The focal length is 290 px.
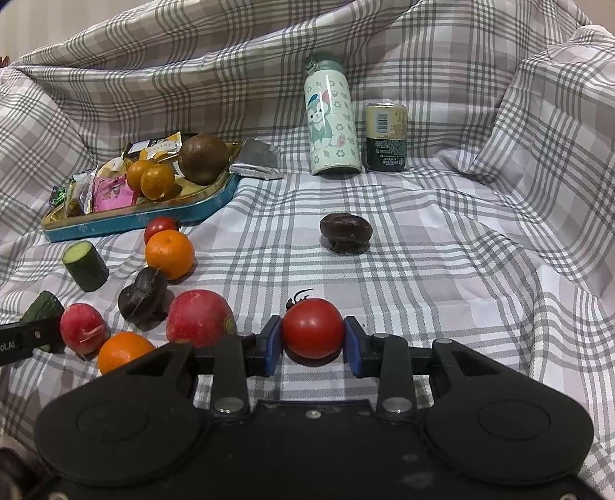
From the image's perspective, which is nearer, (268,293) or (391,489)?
(391,489)

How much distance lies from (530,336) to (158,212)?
34.4 cm

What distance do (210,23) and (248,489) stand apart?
510mm

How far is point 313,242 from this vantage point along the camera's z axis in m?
0.249

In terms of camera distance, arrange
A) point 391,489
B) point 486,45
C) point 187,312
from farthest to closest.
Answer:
1. point 486,45
2. point 187,312
3. point 391,489

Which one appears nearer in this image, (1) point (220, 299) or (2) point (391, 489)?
(2) point (391, 489)

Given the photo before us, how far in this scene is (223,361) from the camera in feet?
0.248

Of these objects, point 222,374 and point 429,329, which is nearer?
point 222,374

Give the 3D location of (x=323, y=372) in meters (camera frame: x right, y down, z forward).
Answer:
(0.004, 0.067, 0.152)

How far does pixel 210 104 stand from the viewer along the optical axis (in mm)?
409

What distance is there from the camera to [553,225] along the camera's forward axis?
240mm

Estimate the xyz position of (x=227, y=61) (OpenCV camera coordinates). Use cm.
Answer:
(-12.4, -27.0, 32.4)

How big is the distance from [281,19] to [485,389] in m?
0.481

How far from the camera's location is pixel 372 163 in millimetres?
371

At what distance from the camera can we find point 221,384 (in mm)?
64

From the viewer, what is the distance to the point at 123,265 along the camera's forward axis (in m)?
0.230

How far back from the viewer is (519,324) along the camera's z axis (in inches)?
6.33

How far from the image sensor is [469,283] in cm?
19.8

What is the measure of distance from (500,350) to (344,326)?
0.358 ft

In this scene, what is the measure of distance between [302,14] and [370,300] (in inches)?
16.41

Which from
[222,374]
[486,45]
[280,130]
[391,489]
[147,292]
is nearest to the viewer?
[391,489]

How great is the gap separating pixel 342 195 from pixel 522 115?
273 millimetres

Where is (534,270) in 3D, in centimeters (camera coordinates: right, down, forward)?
(16.1, 1.2, 16.5)
